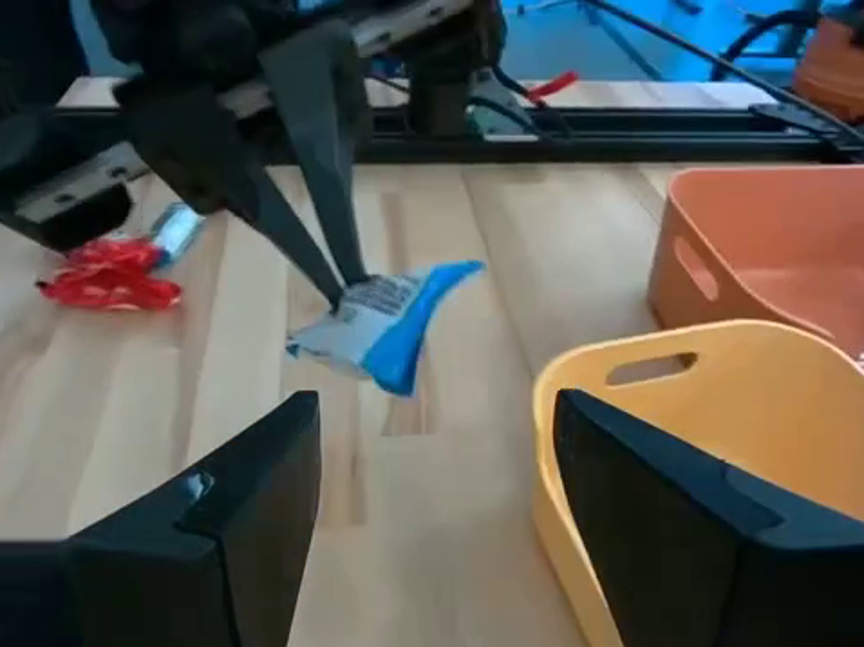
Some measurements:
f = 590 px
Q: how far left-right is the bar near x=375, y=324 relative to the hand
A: Left by 0.6 inches.
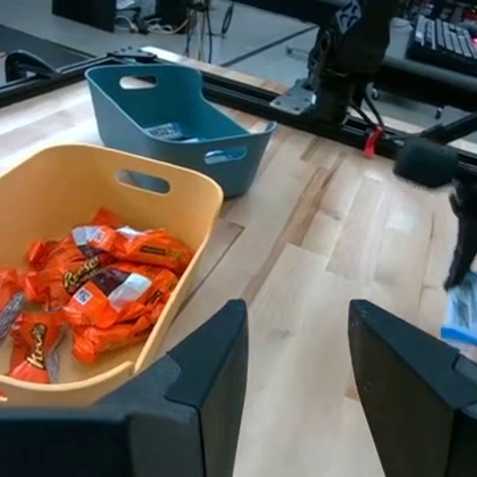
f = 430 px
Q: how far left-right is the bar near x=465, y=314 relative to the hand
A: Right by 5.5 inches.
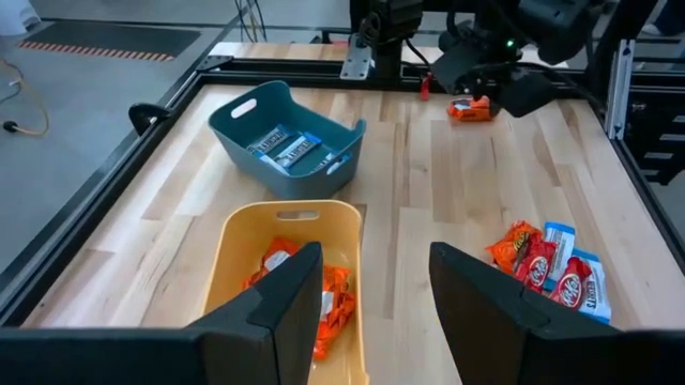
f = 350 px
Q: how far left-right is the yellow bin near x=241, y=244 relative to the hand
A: Left by 4.9 inches.
